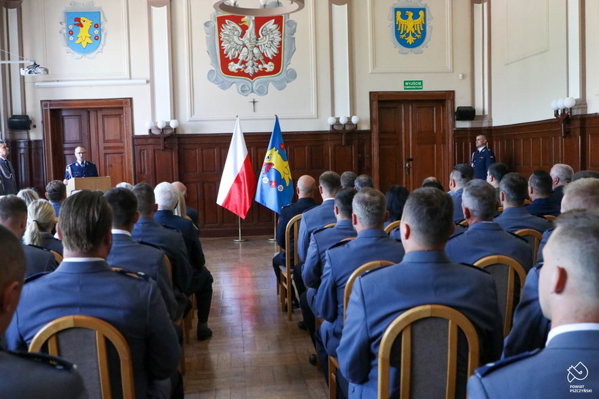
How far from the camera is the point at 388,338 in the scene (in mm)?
1751

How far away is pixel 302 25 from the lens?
10.1 m

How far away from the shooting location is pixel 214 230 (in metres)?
10.1

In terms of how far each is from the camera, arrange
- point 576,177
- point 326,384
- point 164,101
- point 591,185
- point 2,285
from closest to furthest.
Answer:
point 2,285 < point 591,185 < point 326,384 < point 576,177 < point 164,101

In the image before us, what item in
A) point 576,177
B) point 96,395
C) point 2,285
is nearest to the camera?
point 2,285

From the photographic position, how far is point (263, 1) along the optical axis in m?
7.98

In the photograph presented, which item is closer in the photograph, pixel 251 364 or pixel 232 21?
pixel 251 364

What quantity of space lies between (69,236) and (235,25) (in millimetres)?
8746

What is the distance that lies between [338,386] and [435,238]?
4.03ft

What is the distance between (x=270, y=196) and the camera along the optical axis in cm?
914

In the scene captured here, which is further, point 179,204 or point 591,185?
point 179,204

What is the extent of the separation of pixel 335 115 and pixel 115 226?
7758mm

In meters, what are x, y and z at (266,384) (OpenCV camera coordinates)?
(-0.20, 1.14, 3.50)

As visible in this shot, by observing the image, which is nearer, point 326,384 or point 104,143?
point 326,384

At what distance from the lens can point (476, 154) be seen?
1005cm

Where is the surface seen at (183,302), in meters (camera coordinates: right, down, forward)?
(-0.74, 0.66, 3.65)

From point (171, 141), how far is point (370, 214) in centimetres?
757

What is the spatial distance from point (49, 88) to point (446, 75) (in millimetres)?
7008

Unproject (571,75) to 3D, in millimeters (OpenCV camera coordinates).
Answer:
(3986, -1824, 8344)

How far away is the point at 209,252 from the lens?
8.53m

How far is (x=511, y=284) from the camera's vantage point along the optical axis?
2.55 m

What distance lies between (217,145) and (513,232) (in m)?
7.27

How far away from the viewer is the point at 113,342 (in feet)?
5.81
